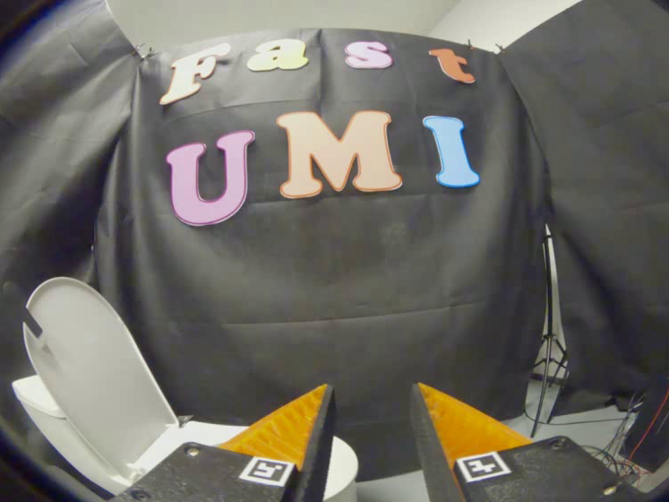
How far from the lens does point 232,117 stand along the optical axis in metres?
0.82

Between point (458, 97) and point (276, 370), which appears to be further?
point (458, 97)

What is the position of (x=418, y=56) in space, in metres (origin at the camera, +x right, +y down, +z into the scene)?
(0.315, -0.977, 0.929)

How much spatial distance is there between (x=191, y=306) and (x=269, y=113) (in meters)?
0.70

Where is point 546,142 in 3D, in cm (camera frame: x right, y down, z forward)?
(76.8, -48.0, 78.6)

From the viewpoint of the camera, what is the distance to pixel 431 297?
716 mm

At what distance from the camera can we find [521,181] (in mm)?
796

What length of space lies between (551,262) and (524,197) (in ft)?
0.92

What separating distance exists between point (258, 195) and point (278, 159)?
0.457 feet

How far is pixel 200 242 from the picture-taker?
72.9 centimetres

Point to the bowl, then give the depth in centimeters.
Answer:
(344, 466), 53.0 centimeters

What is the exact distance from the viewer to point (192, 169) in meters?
0.78

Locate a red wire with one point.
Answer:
(662, 403)

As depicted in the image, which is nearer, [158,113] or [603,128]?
[603,128]

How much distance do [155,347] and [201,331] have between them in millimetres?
181

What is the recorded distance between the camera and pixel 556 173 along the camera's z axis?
76.0cm

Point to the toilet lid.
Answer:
(92, 372)

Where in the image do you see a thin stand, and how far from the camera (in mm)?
[553,346], 801 mm

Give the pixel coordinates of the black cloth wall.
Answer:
(352, 286)

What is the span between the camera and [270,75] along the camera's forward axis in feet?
2.85

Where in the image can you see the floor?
[398, 501]

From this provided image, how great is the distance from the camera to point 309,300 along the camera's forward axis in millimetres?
705
